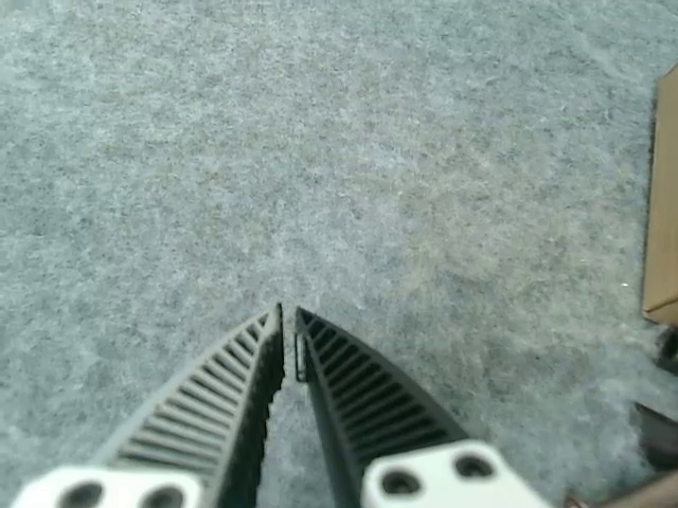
In this picture, how far from the camera is the cardboard box at (662, 202)? Answer in a sentence.
The camera sees the cardboard box at (662, 202) at a depth of 0.214m.
The spot at (212, 112) is how far from the camera? Answer in a sentence.
In this image, the depth of the spot at (212, 112) is roughly 0.233m.
Which has the larger distance to the camera, the spot at (460, 149) or the spot at (336, 253)? Answer in a sentence.
Between the spot at (336, 253) and the spot at (460, 149), the one that lies farther from the camera is the spot at (460, 149).
